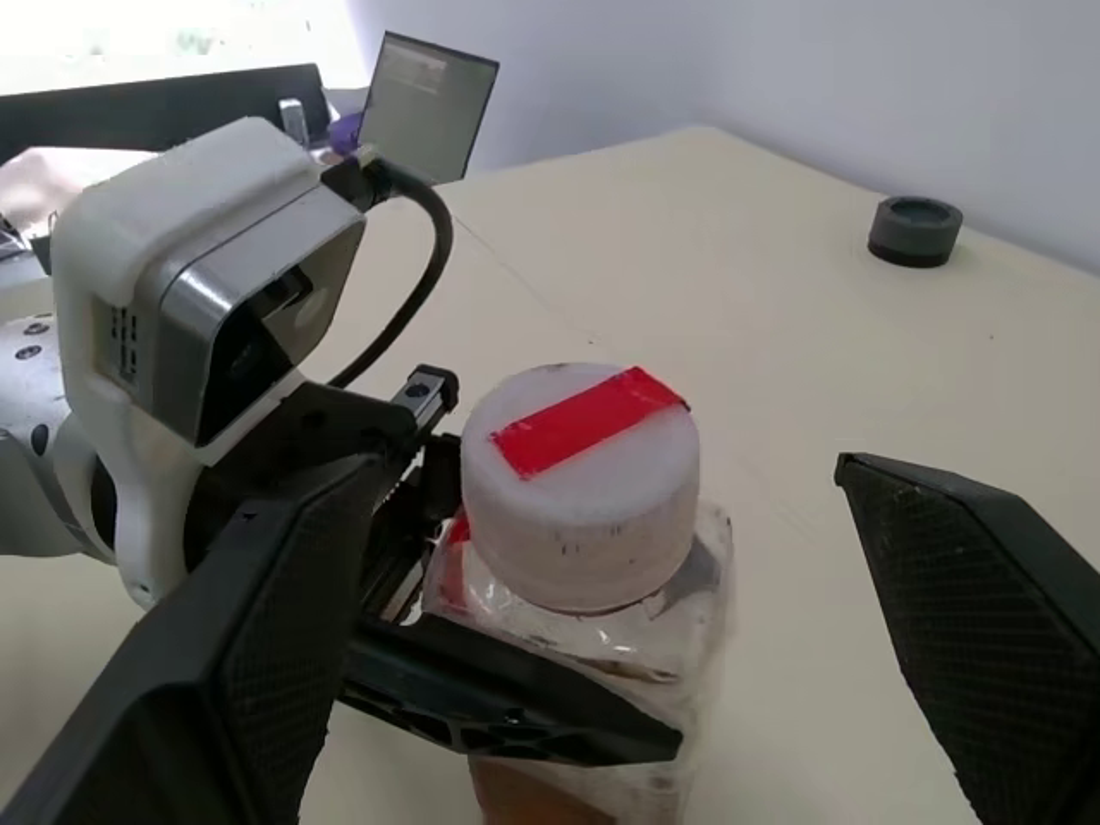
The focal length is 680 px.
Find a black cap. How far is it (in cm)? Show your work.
Position in the image: (915, 231)
Edges: (876, 219), (953, 244)
Size in pixels = sqrt((953 - 876)^2 + (244 - 219)^2) = 81 px
True size: about 6.1 cm
Depth = focal length * true size / size in pixels = 680 * 6.1 / 81 = 51.2 cm
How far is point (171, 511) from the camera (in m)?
0.149
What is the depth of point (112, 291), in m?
0.106
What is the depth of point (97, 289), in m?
0.108
